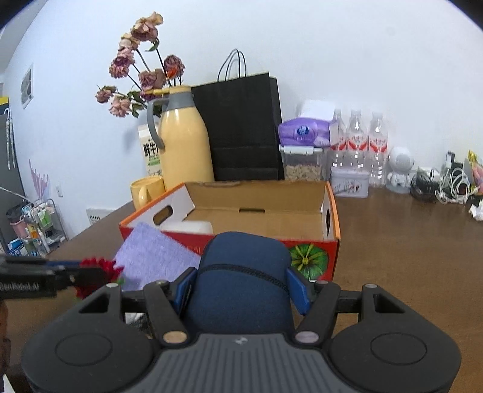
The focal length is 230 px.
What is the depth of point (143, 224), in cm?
29.4
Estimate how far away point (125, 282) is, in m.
0.239
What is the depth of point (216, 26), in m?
0.543
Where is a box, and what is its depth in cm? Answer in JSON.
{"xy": [304, 163], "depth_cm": 54.2}
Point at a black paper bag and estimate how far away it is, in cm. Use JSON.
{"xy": [240, 113], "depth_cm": 56.7}
